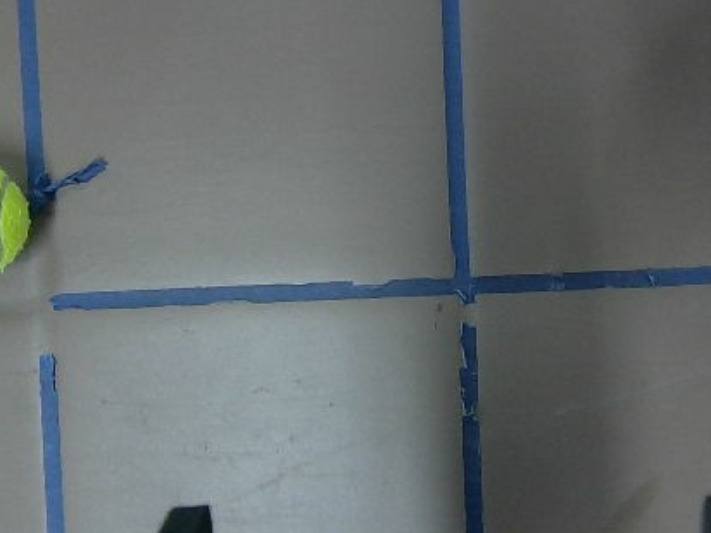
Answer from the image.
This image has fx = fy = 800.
- the point at x=453, y=128 range from camera (m): 0.444
- range to the point at x=264, y=209 (m): 0.454
- the point at x=475, y=21 z distance from camera (m): 0.439
- the point at x=516, y=354 depth estimate (m): 0.450
